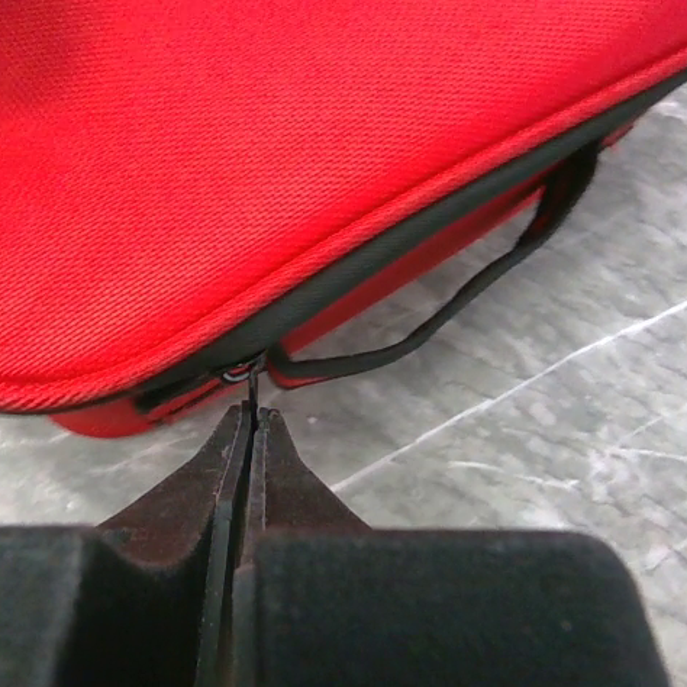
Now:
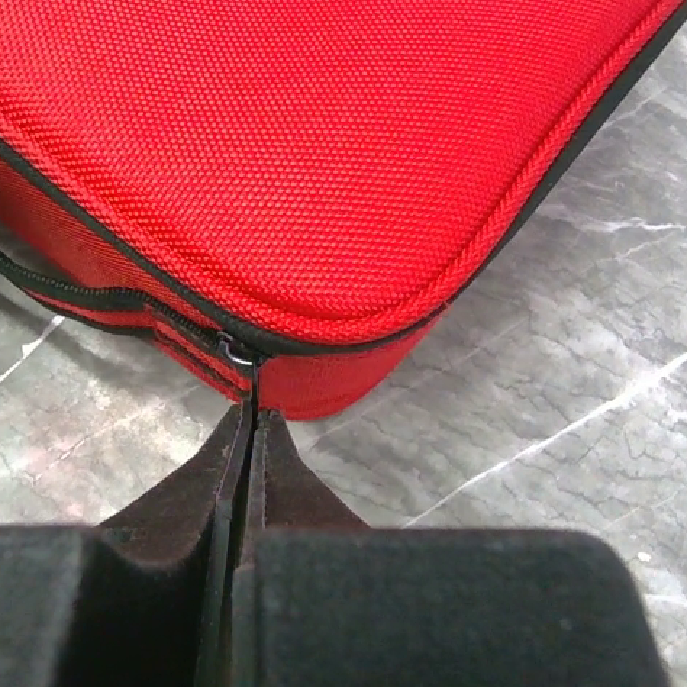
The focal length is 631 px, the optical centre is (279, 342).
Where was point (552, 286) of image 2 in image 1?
[661, 178]
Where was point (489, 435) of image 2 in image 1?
[596, 312]
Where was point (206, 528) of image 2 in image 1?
on the gripper
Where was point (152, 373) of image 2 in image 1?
hidden
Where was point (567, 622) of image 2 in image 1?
on the gripper
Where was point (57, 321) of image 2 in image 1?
hidden
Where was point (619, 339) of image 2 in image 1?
out of view
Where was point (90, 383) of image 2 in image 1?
hidden
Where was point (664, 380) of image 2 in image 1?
out of view
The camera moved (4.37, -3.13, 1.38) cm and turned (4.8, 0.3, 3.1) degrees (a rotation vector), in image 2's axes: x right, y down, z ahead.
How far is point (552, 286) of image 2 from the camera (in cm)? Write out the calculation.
Same point in image 1: (661, 178)
Lens distortion: small
Corrected for the turn = (661, 178) rotated by (-4.8, -0.3, -3.1) degrees = (641, 214)
Shift in x = 641 − 552 = 89 px
Pixels from centre = 641 − 279 = 362 px
Depth = (focal length × move right − pixels from centre × move ahead) ÷ shift = (631 × 4.37 − 362 × 1.38) ÷ 89 = (2757.47 − 499.56) ÷ 89 = 2257.91 ÷ 89 = 25.4 cm
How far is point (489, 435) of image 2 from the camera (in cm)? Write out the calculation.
Same point in image 1: (596, 312)
Lens distortion: small
Corrected for the turn = (596, 312) rotated by (-4.8, -0.3, -3.1) degrees = (591, 348)
Shift in x = 591 − 489 = 102 px
Pixels from centre = 591 − 279 = 312 px
Depth = (focal length × move right − pixels from centre × move ahead) ÷ shift = (631 × 4.37 − 312 × 1.38) ÷ 102 = (2757.47 − 430.56) ÷ 102 = 2326.91 ÷ 102 = 22.8 cm
